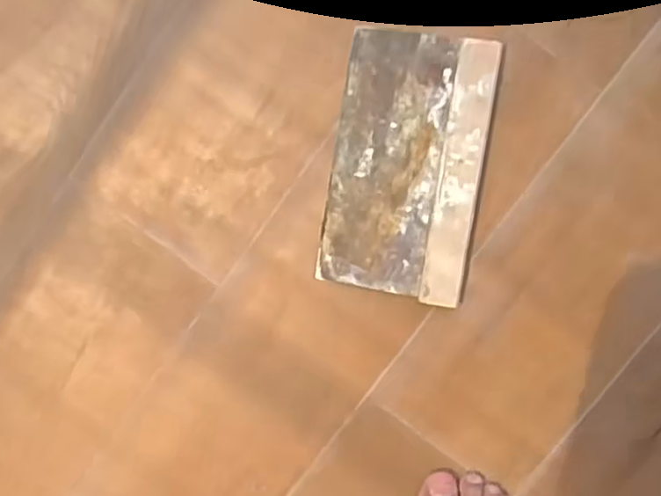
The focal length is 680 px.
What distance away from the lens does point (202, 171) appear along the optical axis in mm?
555

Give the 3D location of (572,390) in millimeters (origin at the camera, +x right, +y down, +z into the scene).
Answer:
(197, 116, 543)

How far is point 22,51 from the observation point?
1.823 feet

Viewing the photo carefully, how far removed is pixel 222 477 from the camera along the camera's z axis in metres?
0.587

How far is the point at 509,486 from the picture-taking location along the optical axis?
1.843 ft

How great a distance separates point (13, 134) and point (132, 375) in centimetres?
21.8

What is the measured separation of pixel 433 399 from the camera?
560 mm

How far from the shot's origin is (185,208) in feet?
1.837

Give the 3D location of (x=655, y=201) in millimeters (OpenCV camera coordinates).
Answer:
(250, -36, 511)

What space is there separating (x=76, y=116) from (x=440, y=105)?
0.957 feet

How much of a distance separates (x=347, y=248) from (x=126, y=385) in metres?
0.223

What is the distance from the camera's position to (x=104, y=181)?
56.4 centimetres

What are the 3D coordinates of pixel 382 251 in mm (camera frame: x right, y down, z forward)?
(42, 2, 541)

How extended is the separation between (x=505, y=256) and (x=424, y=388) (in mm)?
128

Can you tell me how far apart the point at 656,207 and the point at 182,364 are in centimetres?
40.2

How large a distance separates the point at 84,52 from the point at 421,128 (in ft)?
0.895

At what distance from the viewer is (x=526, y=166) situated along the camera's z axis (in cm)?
52.7

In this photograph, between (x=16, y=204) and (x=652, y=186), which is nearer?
(x=652, y=186)

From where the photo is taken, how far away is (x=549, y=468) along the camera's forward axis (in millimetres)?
556

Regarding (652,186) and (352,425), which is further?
(352,425)
